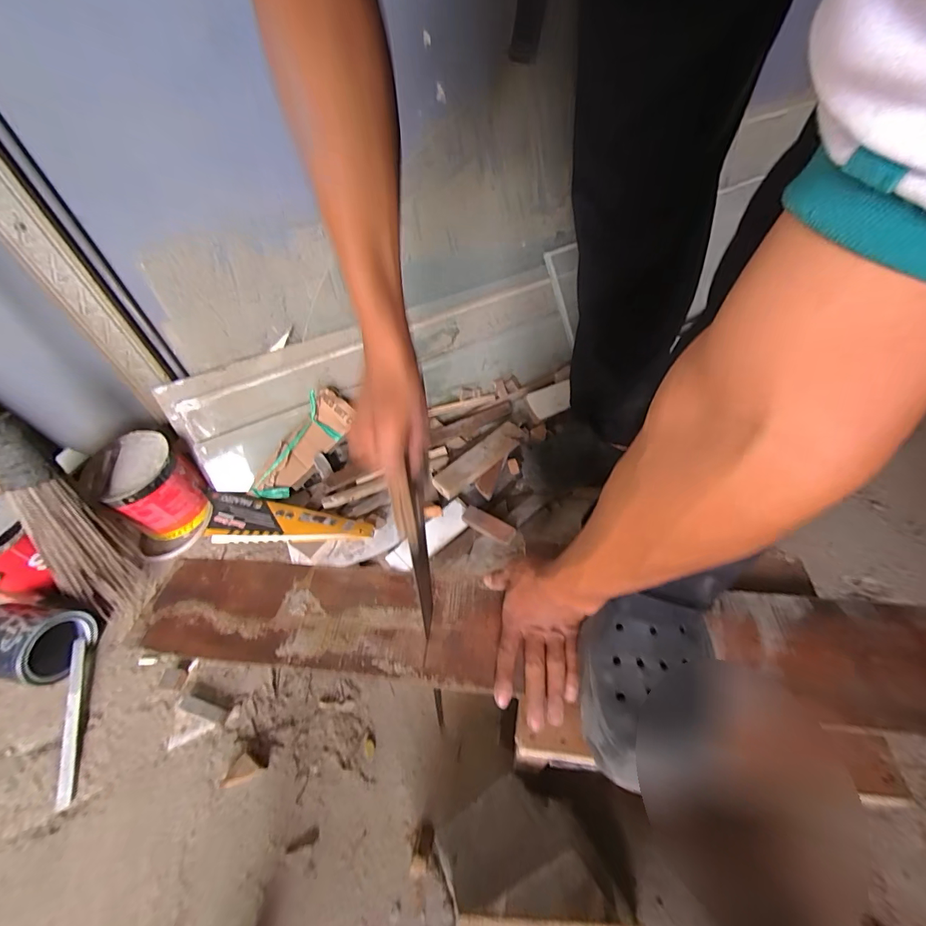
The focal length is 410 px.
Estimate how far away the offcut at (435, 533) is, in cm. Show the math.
Edge pixels: (390, 567), (464, 506)
True span: about 18.0 cm
Span in pixels = sqrt((464 - 390)^2 + (567 - 506)^2) = 96 px
Distance = focal length * true span / span in pixels = 410 * 18.0 / 96 = 76.9 cm
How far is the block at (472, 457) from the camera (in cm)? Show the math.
Edge pixels: (438, 492), (519, 427)
True span: about 21.2 cm
Span in pixels = sqrt((519 - 438)^2 + (492 - 427)^2) = 104 px
Distance = focal length * true span / span in pixels = 410 * 21.2 / 104 = 83.6 cm
